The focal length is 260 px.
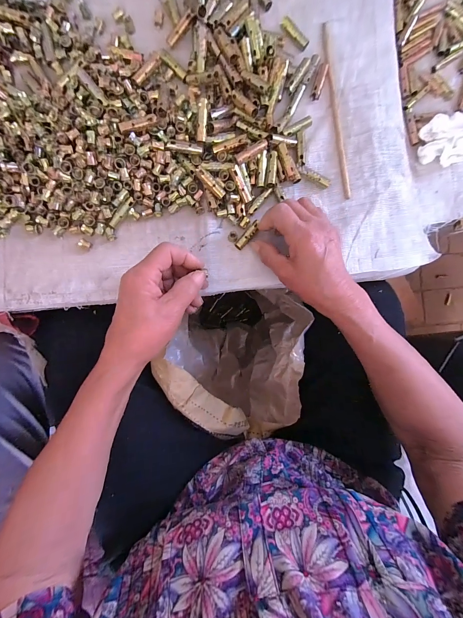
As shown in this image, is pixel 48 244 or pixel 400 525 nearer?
pixel 400 525

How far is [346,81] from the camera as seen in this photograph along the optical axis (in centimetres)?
32.5

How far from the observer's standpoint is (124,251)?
0.312 m

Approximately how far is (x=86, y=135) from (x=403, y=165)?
38.1cm

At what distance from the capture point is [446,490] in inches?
10.06

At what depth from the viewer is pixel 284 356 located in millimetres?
398

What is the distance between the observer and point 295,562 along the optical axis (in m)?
0.203

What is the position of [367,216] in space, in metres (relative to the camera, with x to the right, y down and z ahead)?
(0.169, -0.115, 0.323)

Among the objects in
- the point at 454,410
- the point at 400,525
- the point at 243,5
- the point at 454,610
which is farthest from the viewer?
the point at 243,5

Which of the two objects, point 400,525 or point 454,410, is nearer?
point 400,525

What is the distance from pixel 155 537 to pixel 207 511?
0.053 metres

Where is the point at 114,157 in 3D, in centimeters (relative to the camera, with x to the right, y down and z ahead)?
(-13.0, -16.8, 28.7)

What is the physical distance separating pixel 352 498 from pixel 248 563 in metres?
0.118

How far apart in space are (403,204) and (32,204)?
1.449 ft

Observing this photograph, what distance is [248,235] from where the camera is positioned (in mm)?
312

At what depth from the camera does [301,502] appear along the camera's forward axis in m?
0.250

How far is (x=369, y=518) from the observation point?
9.18 inches

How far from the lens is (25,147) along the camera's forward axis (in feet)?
0.908

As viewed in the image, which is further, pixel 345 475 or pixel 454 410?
pixel 345 475

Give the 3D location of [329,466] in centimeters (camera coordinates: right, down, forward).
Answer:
(12.9, 20.6, 34.1)

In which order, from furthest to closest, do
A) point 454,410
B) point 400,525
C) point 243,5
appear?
point 243,5, point 454,410, point 400,525

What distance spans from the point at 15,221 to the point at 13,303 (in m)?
0.092

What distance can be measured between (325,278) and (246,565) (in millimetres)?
253
